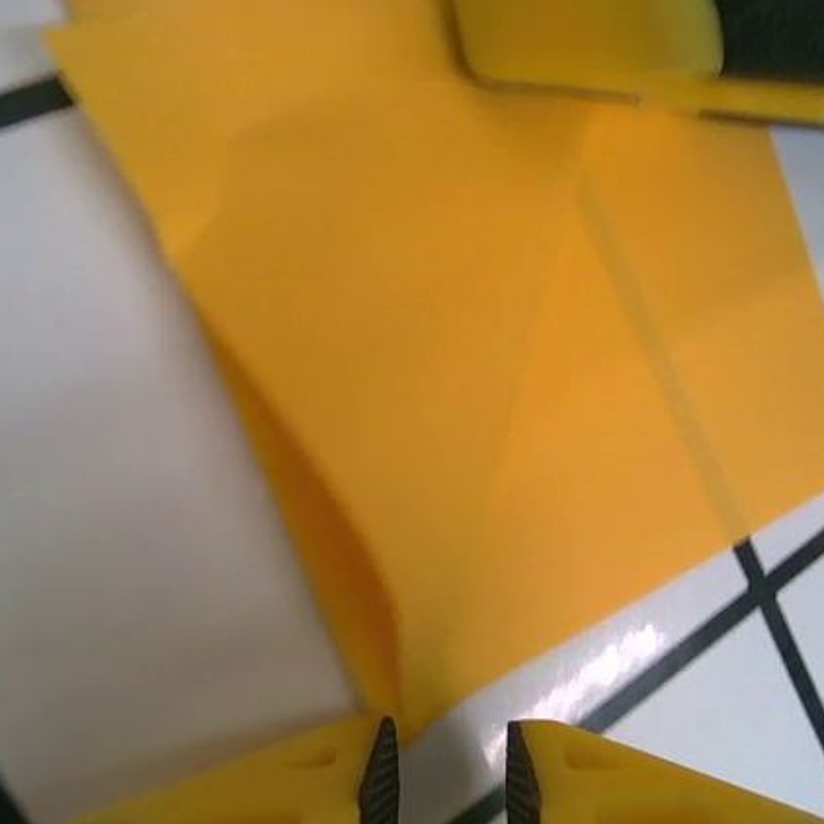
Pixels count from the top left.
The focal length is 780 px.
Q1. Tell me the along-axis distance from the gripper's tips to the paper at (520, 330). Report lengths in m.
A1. about 0.034 m

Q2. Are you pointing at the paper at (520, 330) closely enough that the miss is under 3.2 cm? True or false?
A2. false

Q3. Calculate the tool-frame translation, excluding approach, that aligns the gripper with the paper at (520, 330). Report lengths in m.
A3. right by 0.009 m, up by 0.043 m

